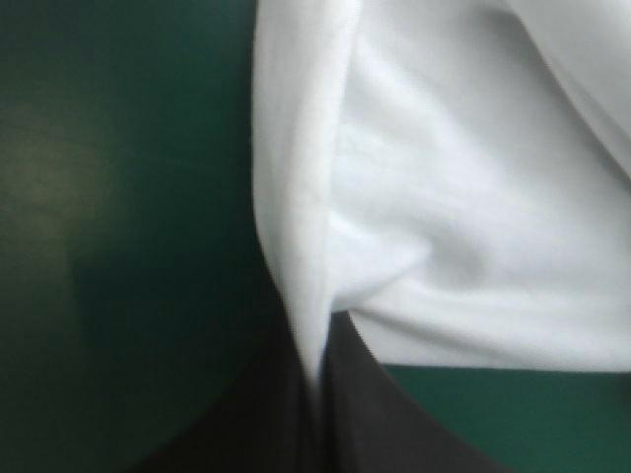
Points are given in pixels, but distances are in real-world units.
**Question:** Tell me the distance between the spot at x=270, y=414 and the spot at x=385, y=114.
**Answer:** Roughly 6.9 cm

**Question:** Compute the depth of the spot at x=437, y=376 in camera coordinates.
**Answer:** Roughly 13.2 cm

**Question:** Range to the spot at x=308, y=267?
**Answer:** Roughly 11.1 cm

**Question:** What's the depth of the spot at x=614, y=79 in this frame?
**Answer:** Roughly 11.2 cm

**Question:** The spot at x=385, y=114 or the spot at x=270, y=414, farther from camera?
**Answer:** The spot at x=385, y=114

